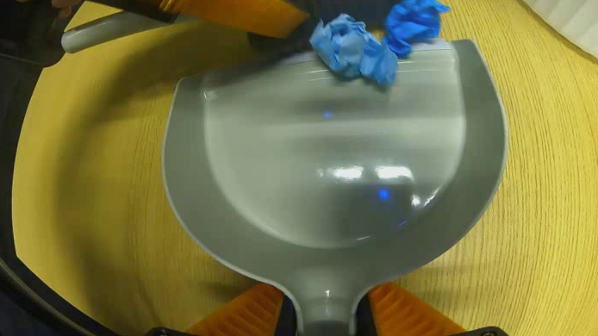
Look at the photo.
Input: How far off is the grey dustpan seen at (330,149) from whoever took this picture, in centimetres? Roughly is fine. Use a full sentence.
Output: The distance from the camera to the grey dustpan seen at (330,149) is 17 cm.
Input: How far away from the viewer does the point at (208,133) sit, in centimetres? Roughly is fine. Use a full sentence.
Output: The range from the camera to the point at (208,133) is 19 cm.
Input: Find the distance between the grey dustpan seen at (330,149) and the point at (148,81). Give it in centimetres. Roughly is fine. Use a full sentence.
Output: A straight line from the grey dustpan seen at (330,149) to the point at (148,81) would be 18 cm long.
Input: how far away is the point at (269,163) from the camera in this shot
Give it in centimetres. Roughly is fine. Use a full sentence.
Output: The distance from the camera to the point at (269,163) is 18 cm.
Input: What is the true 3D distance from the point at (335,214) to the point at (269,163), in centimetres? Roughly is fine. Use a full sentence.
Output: The segment joining the point at (335,214) and the point at (269,163) has a length of 6 cm.
